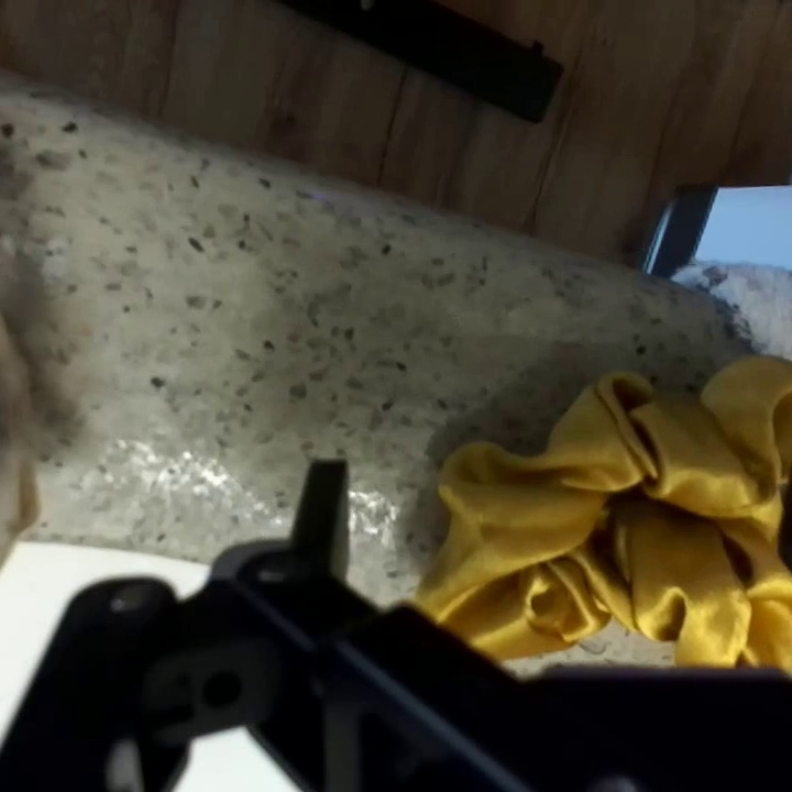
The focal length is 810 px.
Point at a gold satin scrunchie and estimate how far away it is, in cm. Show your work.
Position in the image: (618, 526)
Edge pixels: (625, 625), (633, 375)
Apparent size = √((633 - 625)² + (625 - 375)²) = 250 px
Physical size ≈ 5.8 cm
Distance from the camera = focal length · physical size / apparent size = 810 · 5.8 / 250 = 18.8 cm
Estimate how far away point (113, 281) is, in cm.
17.9
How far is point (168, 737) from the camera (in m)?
0.110
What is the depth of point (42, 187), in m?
0.173
